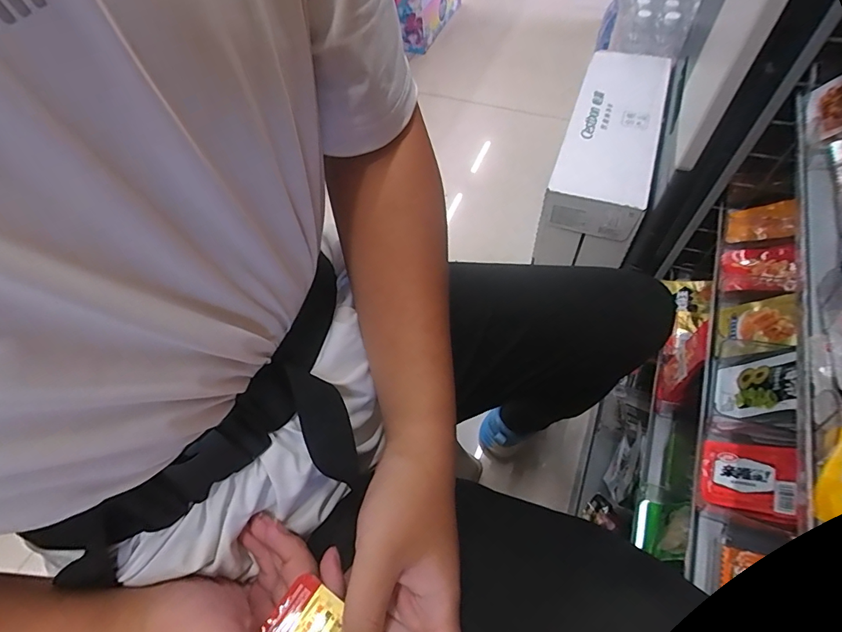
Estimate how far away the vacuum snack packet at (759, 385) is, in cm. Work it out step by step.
Edges: (713, 393), (796, 380)
Actual span ≈ 9.2 cm
Span in pixels = √((796 - 713)² + (393 - 380)²) = 84 px
Focal length ≈ 440 px
Distance from the camera = focal length × actual span / span in pixels = 440 × 9.2 / 84 = 48.2 cm
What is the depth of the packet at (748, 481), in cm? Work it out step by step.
Edges: (698, 481), (796, 481)
Actual span ≈ 9.9 cm
Span in pixels = 796 - 698 = 98 px
Distance from the camera = focal length × actual span / span in pixels = 440 × 9.9 / 98 = 44.4 cm
